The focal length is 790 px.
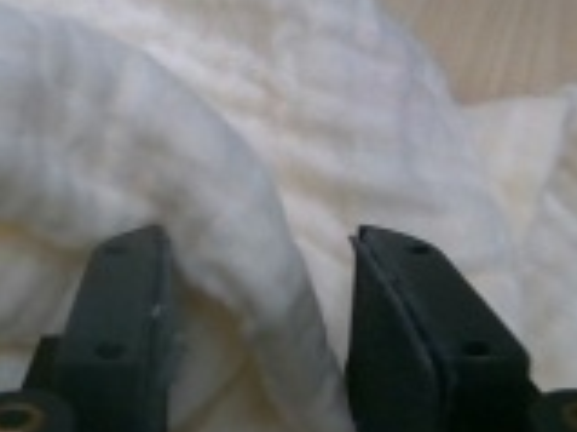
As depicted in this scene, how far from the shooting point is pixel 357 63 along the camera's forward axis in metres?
0.125

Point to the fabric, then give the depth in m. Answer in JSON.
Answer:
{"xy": [270, 299], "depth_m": 0.095}

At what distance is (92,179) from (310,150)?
3.6cm

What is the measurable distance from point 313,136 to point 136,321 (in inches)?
1.99

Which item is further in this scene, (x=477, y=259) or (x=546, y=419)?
(x=477, y=259)

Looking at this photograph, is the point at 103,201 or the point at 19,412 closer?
the point at 19,412

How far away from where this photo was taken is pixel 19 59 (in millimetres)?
88

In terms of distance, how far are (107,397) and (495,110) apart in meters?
0.112

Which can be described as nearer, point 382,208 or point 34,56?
point 34,56

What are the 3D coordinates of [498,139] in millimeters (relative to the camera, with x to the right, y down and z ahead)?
(38, -14, 154)

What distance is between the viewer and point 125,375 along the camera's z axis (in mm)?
70

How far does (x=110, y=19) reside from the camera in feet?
0.417

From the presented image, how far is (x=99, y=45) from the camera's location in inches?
3.71

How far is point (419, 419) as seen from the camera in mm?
78

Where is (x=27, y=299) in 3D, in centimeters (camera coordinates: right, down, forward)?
(-3.2, 1.0, 9.3)

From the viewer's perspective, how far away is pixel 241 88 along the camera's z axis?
0.399ft

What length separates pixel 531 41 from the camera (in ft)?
0.598
